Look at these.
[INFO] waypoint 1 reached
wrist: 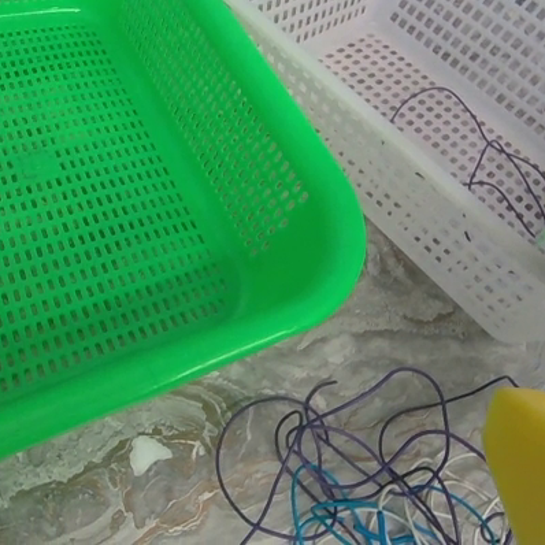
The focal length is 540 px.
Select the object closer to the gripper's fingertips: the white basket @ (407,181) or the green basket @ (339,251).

the green basket

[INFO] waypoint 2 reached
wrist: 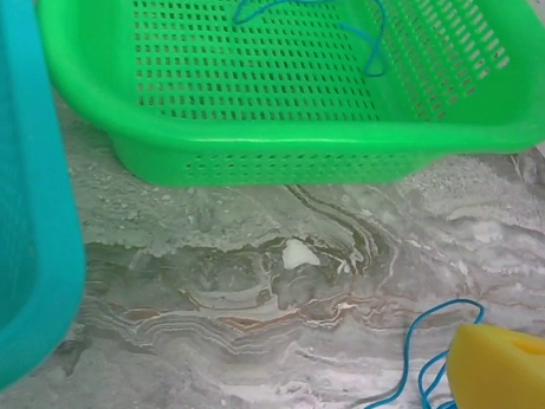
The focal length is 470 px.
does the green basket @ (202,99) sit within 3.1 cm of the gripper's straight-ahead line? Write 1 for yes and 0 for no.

1

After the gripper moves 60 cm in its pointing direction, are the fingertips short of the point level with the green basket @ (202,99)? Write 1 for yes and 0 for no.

0

